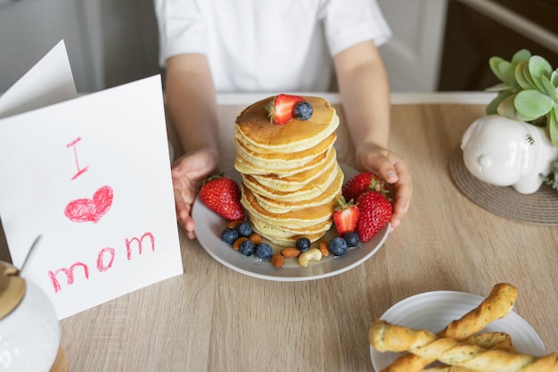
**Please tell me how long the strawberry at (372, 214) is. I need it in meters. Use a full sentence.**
The physical length of the strawberry at (372, 214) comes to roughly 0.053 metres.

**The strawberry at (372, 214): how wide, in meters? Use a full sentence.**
The span of the strawberry at (372, 214) from edge to edge is 0.033 metres.

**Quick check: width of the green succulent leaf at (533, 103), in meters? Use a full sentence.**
A gripper closing on the green succulent leaf at (533, 103) needs an opening of about 0.032 metres.

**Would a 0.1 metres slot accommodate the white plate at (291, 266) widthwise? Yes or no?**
no

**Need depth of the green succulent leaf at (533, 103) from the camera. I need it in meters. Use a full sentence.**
Looking through the camera, the green succulent leaf at (533, 103) is about 0.942 metres away.

